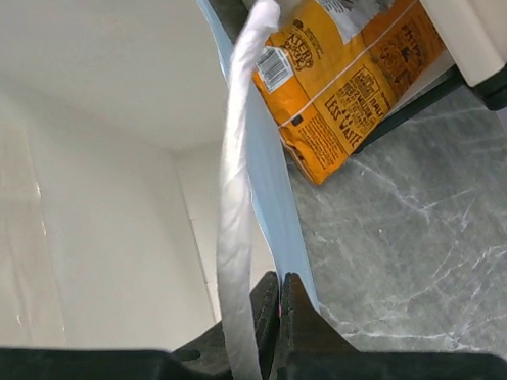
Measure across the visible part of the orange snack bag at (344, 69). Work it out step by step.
Physical size ≈ 15.2 cm
Endpoints: (290, 21), (390, 110)
Size in pixels = √((390 − 290)² + (110 − 21)²) = 134 px
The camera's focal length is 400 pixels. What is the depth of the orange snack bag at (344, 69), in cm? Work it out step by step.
Distance = focal length × physical size / size in pixels = 400 × 15.2 / 134 = 45.4 cm
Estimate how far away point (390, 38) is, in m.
0.46
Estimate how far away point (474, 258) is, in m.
0.57
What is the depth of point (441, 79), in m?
0.53
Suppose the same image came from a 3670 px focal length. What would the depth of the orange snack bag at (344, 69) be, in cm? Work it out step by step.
Distance = focal length × physical size / size in pixels = 3670 × 15.2 / 134 = 416.3 cm
